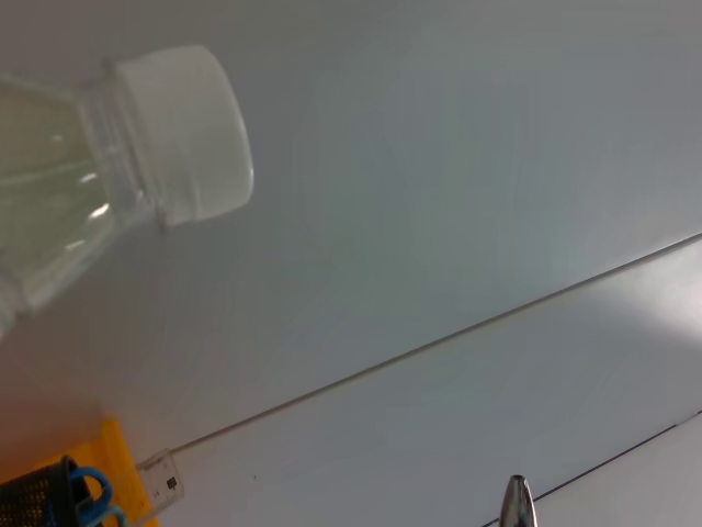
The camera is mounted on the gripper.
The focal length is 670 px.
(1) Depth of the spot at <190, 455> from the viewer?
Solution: 22.0 in.
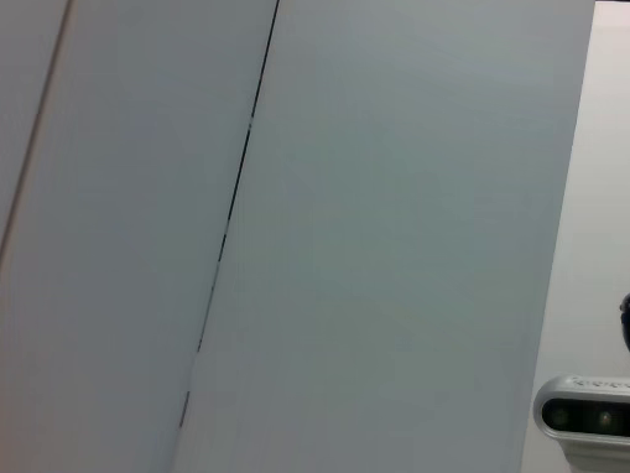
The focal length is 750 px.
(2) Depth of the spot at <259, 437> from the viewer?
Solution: 36.0 in.
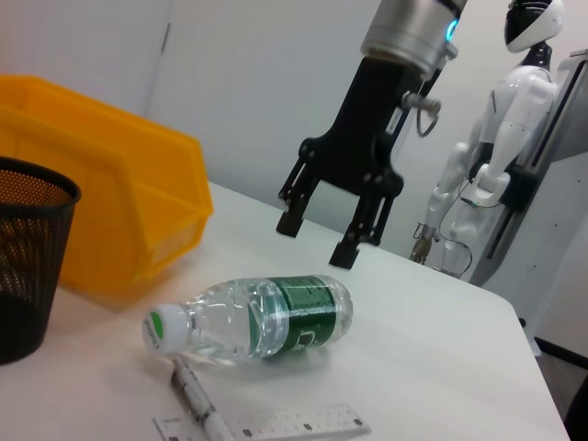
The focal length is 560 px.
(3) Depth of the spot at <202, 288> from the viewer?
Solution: 20.4 in.
